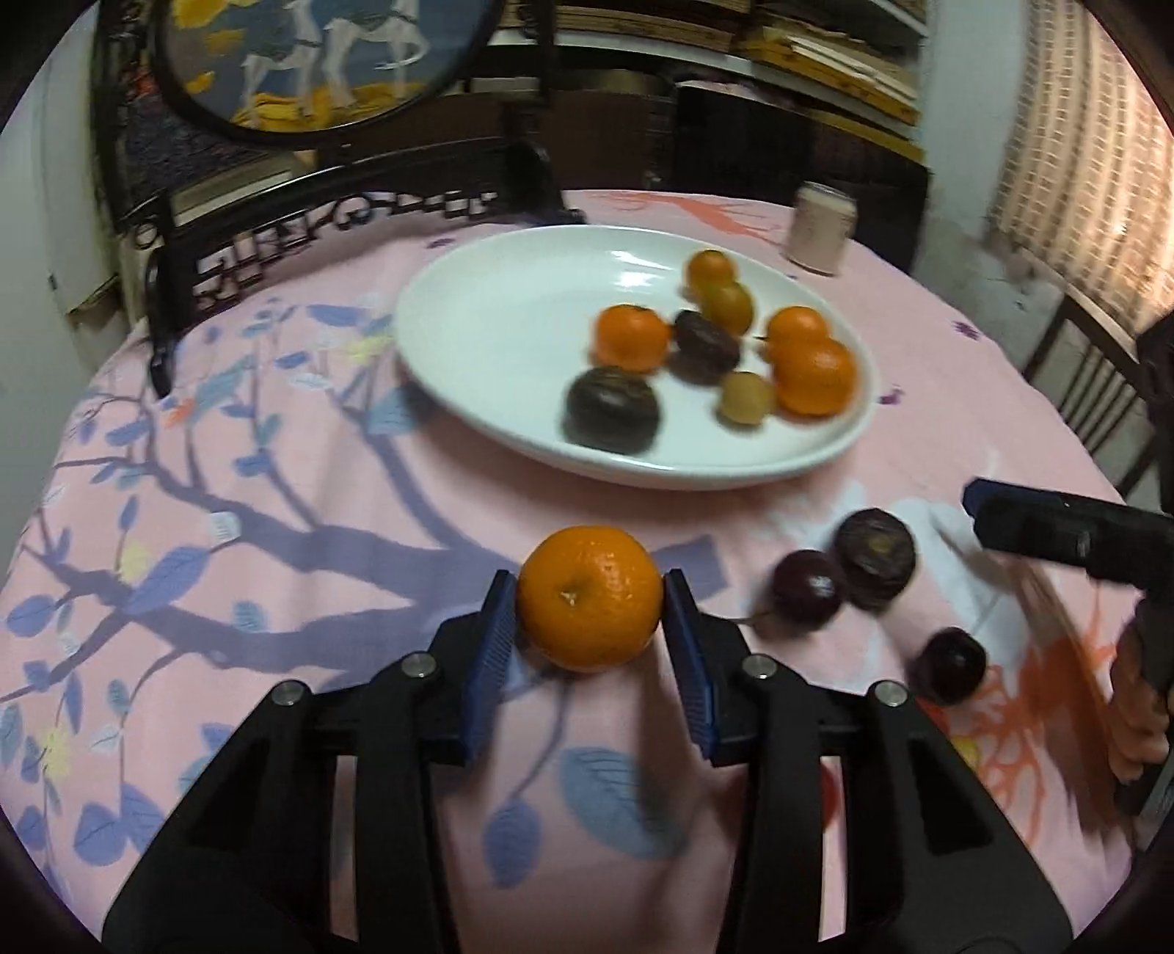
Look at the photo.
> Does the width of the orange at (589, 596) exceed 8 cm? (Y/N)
N
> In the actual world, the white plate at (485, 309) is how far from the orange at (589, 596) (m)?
0.199 m
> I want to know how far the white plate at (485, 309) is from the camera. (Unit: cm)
25.1 cm
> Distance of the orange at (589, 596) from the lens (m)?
0.107 m
